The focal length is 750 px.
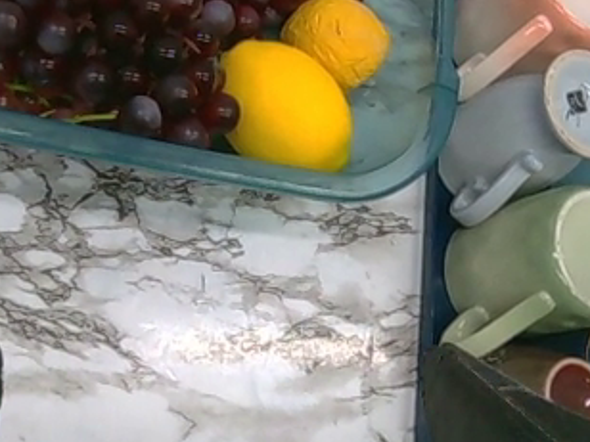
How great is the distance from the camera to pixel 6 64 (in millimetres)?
350

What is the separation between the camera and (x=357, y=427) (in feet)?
1.480

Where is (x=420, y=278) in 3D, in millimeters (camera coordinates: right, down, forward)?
(80, 38, 493)

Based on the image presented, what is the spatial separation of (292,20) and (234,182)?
0.134 m

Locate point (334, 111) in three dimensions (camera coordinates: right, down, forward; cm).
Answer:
(2.1, -5.9, 41.7)

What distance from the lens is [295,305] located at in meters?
0.451

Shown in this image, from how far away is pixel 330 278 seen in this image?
0.465 meters

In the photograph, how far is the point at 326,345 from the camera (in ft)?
1.490

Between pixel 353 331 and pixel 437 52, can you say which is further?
pixel 353 331

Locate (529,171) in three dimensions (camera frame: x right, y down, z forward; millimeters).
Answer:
(139, -29, 459)

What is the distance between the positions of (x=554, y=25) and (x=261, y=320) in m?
0.252

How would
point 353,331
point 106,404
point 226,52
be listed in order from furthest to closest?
point 353,331, point 226,52, point 106,404

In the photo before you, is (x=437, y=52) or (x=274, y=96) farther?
(x=437, y=52)

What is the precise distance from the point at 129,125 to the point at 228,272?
11.7 centimetres

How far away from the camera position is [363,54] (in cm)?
44.0

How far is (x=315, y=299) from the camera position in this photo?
45.7cm

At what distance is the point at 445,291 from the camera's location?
49.3cm

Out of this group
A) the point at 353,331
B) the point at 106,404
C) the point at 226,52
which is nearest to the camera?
the point at 106,404

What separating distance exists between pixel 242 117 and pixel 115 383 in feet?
0.522

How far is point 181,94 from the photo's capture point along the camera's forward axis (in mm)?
363

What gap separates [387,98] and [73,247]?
9.20 inches

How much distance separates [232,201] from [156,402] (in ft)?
0.413

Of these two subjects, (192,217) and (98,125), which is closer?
(98,125)
